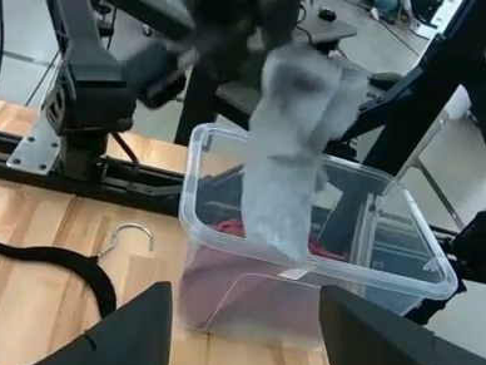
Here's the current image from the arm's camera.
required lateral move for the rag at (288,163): right
